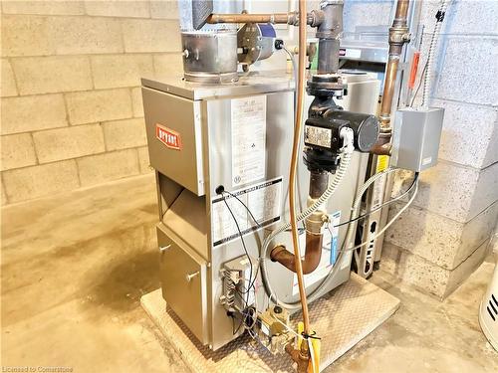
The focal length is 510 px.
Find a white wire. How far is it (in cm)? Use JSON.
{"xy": [389, 222], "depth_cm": 162.1}
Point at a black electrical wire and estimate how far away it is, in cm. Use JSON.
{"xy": [250, 269], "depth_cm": 135.6}
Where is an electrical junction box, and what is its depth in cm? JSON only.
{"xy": [416, 138], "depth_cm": 145.3}
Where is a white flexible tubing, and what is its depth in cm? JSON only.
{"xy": [338, 259], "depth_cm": 165.3}
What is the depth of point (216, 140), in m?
1.209
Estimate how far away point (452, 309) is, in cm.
170.2
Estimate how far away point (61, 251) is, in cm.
205.0
